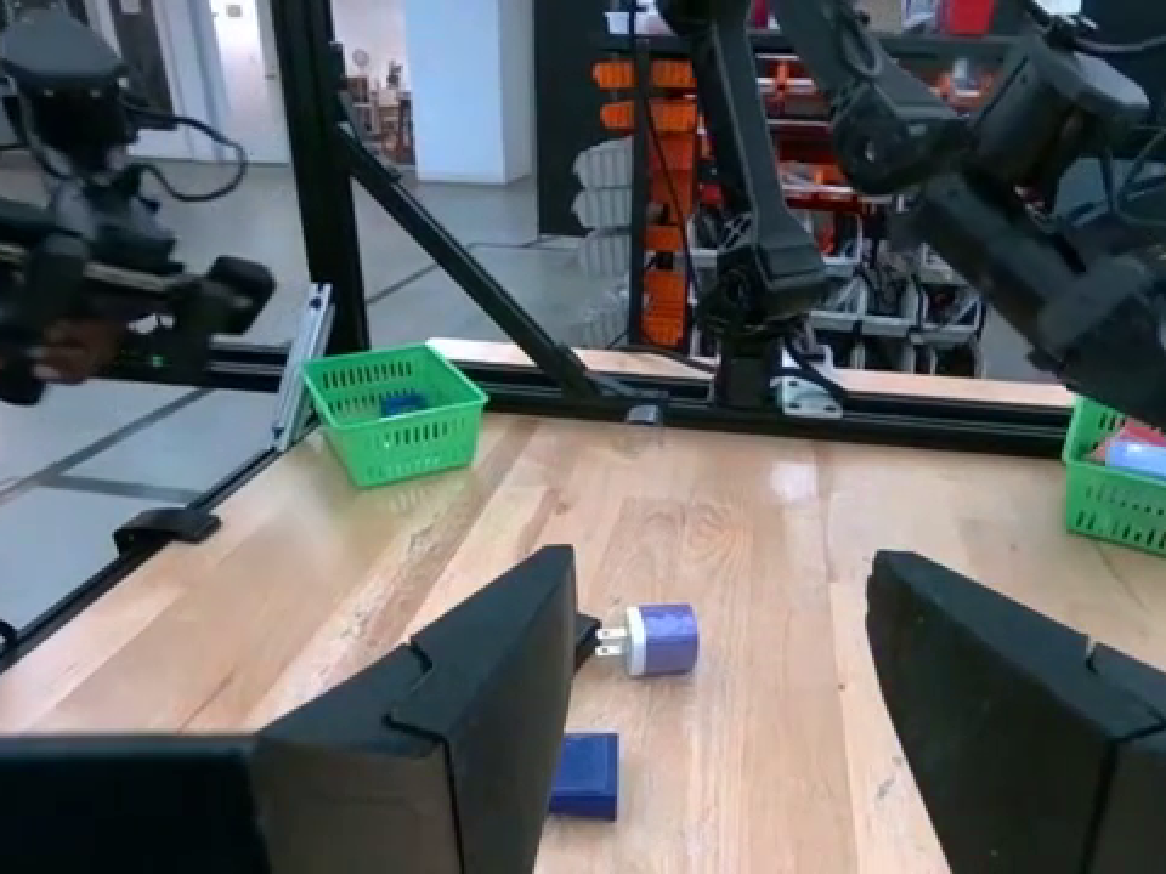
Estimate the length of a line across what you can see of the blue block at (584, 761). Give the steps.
True span ~ 3.4 cm
Edge pixels: (584, 731), (584, 816)
Span in the image = 816 - 731 = 85 px
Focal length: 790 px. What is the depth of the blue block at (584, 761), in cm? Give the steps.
Depth = focal length * true span / span in the image = 790 * 3.4 / 85 = 31.6 cm
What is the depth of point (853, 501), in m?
0.57
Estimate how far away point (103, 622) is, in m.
0.43
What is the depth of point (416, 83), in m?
4.96
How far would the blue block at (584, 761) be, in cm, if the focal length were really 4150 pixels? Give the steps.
Depth = focal length * true span / span in the image = 4150 * 3.4 / 85 = 166.0 cm
